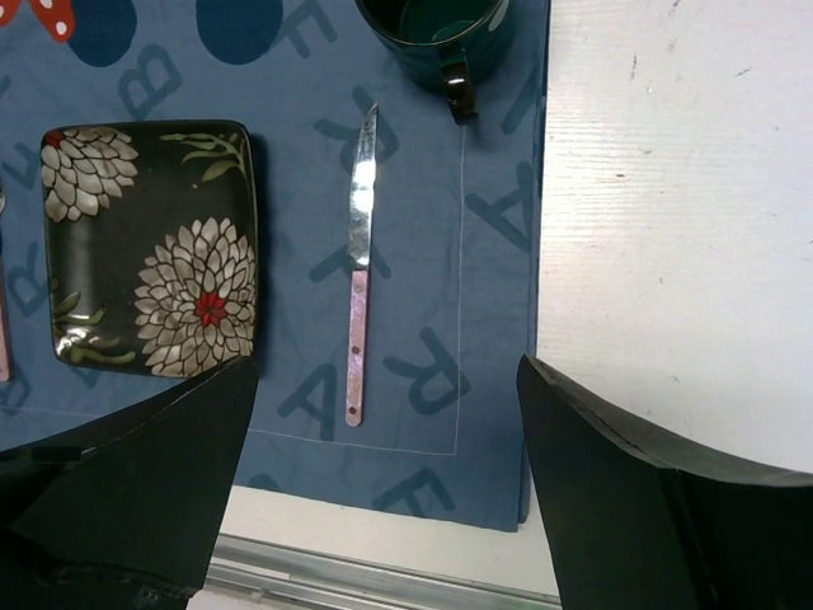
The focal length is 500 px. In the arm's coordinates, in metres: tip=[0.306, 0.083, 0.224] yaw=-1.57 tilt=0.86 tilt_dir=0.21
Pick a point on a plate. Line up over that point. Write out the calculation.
Plate: pixel (150, 202)
Where the gripper would land: (470, 321)
Gap right in the image ≈ -0.254 m
Gap up in the image ≈ 0.090 m
Image right, in the arm's axes = (cos(yaw), sin(yaw)) = (cos(-1.57), sin(-1.57)) = (0.001, -1.000)
Image up, in the arm's axes = (-sin(yaw), cos(yaw)) = (1.000, 0.001)
Move = gap right * image right + gap up * image up = -0.254 * (0.001, -1.000) + 0.090 * (1.000, 0.001) = (0.090, 0.254) m
New position = tip + move = (0.306, 0.083) + (0.090, 0.254) = (0.396, 0.337) m
Distance to move = sqrt(0.090^2 + 0.254^2) = 0.269 m
Lined up to begin with (within 0.02 m)? 0.269 >= 0.02, so no
